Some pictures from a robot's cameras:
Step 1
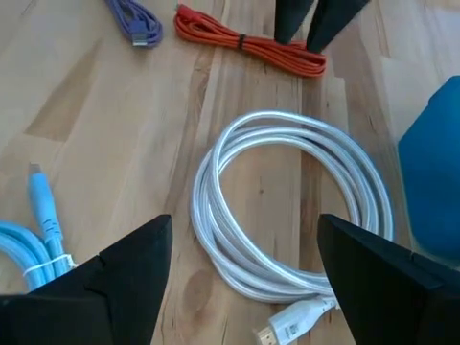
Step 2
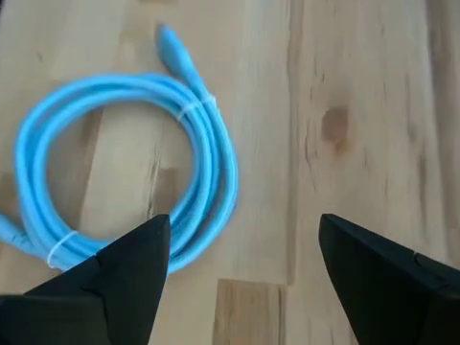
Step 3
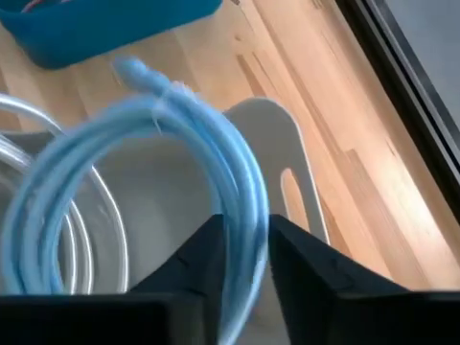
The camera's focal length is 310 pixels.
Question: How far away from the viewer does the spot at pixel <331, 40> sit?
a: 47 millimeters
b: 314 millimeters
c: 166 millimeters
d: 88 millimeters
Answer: b

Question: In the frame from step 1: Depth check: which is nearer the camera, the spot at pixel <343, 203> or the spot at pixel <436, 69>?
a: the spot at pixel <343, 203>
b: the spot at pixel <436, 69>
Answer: a

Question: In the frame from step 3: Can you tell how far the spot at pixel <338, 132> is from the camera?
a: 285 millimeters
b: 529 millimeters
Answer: a

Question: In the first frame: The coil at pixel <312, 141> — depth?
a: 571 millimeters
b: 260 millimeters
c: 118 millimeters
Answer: b

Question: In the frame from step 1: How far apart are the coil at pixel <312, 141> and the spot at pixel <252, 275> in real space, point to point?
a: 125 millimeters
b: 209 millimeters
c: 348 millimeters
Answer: a

